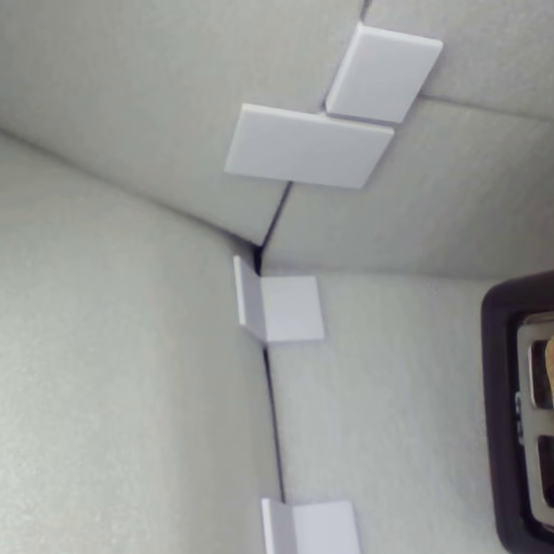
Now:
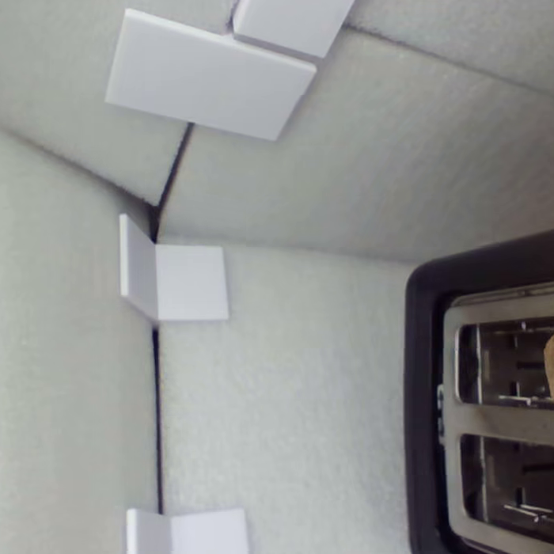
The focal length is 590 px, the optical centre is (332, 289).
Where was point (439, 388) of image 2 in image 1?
[516, 395]
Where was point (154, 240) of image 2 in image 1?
[259, 274]
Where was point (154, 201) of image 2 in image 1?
[259, 242]
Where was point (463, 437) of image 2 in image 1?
[540, 438]
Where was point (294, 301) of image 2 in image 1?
[379, 320]
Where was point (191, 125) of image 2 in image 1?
[290, 182]
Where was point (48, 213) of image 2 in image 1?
[185, 263]
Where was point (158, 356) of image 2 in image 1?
[270, 372]
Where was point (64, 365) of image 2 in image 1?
[207, 386]
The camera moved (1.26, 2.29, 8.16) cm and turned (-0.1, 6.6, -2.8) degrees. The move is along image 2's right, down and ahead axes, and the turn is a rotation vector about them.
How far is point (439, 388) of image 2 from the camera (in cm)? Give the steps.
In image 1: (516, 395)
Lens distortion: small
With the camera's turn undone = (516, 395) rotated by (0.1, -6.6, 2.8) degrees = (439, 398)
Parallax in y = 398 - 388 = 10 px
Pixels from centre = 398 - 289 = 109 px
Depth = (focal length * move down - pixels from centre * move ahead) / parallax = (590 * 2.29 - 109 * 8.16) / 10 = (1351.1 - 889.44) / 10 = 461.66 / 10 = 46.2 cm
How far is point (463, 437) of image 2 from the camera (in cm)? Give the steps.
In image 1: (540, 438)
Lens distortion: small
With the camera's turn undone = (540, 438) rotated by (0.1, -6.6, 2.8) degrees = (459, 440)
Parallax in x = 459 - 463 = -4 px, too small to triangulate
Estimated depth: about 43.0 cm
